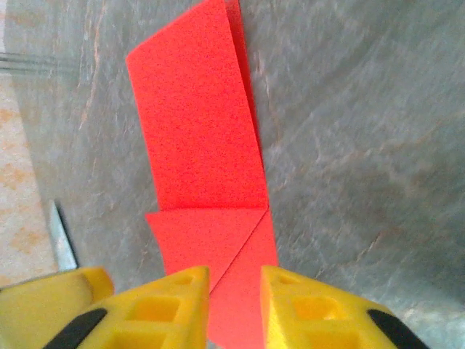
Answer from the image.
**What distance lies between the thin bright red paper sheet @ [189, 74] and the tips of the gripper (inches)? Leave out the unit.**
4.3

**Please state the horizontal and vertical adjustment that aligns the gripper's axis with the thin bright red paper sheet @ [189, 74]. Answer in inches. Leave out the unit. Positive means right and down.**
(-1.0, -2.1)

